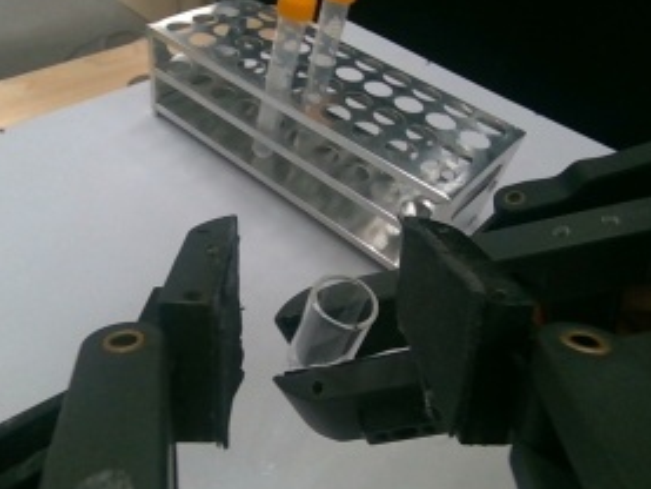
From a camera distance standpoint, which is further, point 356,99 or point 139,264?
point 356,99

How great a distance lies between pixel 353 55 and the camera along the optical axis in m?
0.364

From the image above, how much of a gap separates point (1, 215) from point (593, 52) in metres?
0.938

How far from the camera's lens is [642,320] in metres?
0.132

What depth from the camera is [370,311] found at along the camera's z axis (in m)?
0.123

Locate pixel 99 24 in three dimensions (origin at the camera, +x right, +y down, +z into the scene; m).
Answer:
(-0.896, -0.875, 1.943)

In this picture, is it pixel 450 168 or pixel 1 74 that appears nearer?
pixel 450 168

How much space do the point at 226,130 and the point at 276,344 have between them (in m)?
0.171

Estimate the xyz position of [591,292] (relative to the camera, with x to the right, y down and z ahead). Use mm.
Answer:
(64, 12, 131)

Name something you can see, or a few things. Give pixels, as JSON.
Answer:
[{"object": "uncapped clear plastic tube", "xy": [332, 318]}]

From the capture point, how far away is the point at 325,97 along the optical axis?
31.7cm

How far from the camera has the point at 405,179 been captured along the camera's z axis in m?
0.277

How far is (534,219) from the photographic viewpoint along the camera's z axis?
0.455ft

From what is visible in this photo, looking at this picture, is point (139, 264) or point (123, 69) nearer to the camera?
point (139, 264)

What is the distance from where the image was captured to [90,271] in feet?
0.919

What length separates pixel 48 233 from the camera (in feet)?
0.960

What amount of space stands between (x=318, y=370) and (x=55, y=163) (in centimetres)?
29.9

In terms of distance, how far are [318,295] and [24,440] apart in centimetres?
7.3
